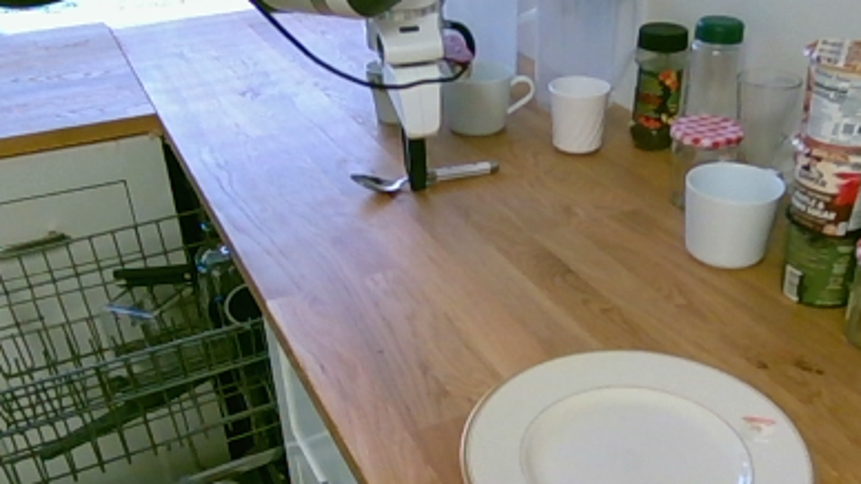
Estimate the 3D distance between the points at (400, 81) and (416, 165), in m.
0.137
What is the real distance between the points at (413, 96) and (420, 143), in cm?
9.7
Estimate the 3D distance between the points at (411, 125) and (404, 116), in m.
0.012
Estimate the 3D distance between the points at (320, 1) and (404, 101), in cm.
13.1
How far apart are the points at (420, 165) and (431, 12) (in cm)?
17.8
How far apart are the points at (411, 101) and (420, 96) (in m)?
0.011
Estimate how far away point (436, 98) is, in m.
0.914
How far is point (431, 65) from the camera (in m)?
0.911
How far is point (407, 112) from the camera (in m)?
0.914
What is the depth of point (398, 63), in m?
0.897
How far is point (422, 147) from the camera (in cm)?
100.5
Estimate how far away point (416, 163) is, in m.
1.018
